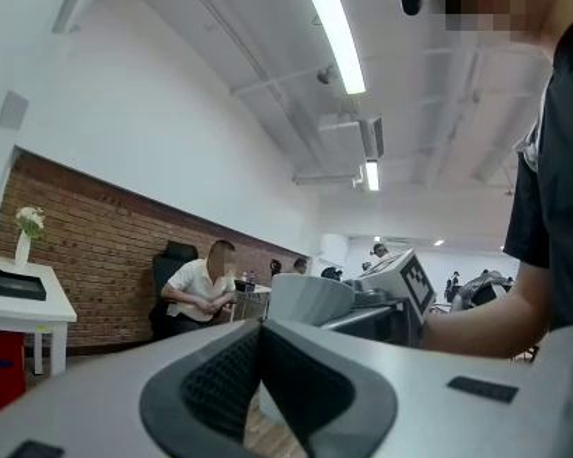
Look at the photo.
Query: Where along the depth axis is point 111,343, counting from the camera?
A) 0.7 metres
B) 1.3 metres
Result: B)
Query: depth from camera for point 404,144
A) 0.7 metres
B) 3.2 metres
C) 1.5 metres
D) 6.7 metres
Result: B)
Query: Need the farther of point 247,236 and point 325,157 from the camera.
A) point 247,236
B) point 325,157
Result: B)
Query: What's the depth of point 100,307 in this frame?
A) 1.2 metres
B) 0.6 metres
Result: A)
